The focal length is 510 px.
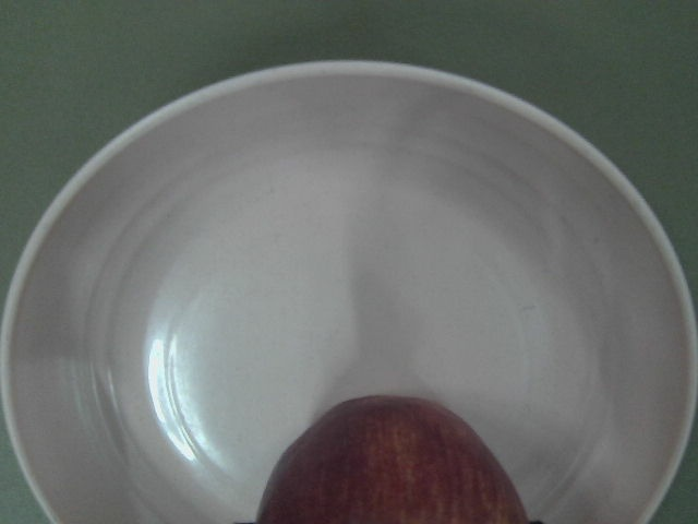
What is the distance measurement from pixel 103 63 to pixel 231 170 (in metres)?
0.05

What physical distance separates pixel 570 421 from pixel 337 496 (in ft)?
0.28

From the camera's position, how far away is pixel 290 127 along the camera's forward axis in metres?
0.14

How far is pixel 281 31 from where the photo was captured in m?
0.14

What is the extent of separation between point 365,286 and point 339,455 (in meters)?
0.05

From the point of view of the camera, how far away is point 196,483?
17.8 centimetres

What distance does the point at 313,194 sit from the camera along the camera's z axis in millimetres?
150

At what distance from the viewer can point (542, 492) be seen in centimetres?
17.2

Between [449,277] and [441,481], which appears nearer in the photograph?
[441,481]

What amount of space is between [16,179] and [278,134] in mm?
86

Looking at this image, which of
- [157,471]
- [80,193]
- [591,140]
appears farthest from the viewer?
[157,471]

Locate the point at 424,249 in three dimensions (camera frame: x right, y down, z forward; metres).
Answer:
(0.023, -0.005, 0.155)

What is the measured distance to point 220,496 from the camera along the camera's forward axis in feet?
0.59

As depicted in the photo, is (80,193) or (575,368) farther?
(575,368)

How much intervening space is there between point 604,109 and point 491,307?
67 millimetres

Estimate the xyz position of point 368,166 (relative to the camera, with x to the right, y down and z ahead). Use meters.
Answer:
(0.006, -0.028, 0.146)

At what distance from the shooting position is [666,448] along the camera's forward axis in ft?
0.50

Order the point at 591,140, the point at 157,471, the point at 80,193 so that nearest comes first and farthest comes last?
the point at 80,193, the point at 591,140, the point at 157,471

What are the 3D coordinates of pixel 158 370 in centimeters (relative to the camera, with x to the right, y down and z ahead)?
(-6.3, 3.5, 16.6)

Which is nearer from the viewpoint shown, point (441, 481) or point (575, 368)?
point (441, 481)

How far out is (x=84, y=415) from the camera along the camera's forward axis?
161mm

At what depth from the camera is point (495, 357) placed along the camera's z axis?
0.17 meters

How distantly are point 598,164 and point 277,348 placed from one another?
108 millimetres
